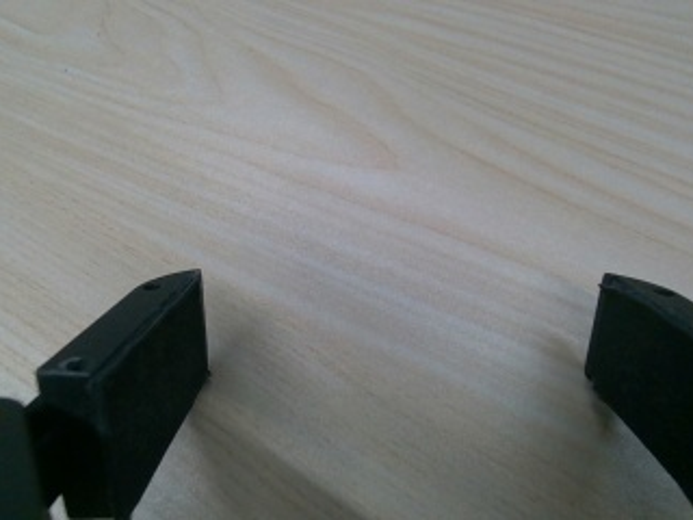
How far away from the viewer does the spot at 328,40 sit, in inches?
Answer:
6.0 inches
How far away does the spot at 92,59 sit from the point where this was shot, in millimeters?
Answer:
149 millimeters
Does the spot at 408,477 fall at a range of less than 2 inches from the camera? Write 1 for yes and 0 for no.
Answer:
0
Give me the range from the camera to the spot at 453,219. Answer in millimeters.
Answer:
119 millimeters
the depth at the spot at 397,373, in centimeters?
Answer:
10.0 centimeters
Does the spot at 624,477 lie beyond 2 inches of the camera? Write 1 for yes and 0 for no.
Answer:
1
